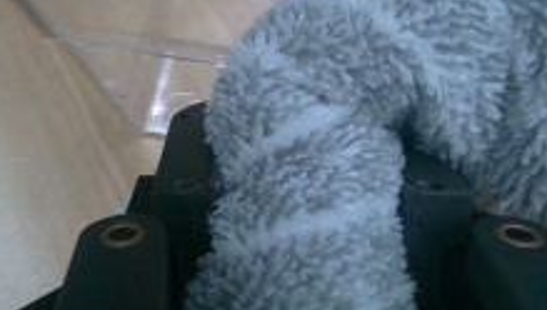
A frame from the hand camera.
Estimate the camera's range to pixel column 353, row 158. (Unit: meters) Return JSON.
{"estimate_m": 0.078}
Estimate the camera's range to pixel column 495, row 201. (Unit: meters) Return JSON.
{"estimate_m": 0.089}
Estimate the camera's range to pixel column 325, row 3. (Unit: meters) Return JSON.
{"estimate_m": 0.085}
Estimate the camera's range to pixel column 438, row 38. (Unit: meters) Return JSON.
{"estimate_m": 0.082}
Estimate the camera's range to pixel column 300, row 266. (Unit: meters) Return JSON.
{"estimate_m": 0.072}
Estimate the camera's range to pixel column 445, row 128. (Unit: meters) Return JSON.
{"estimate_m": 0.084}
